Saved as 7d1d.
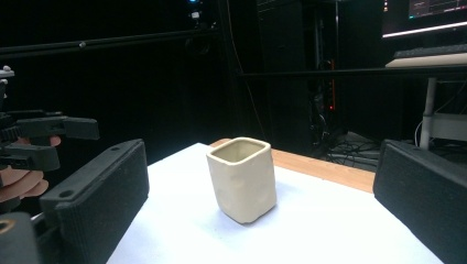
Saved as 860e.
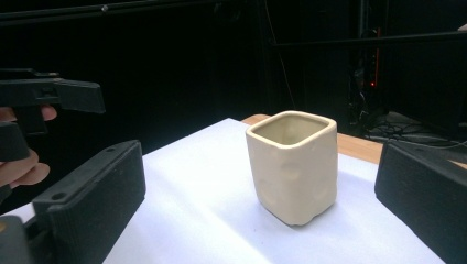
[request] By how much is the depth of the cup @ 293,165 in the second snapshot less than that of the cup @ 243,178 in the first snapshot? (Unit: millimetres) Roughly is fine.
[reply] 98 mm
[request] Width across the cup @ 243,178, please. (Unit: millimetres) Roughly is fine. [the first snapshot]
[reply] Around 100 mm
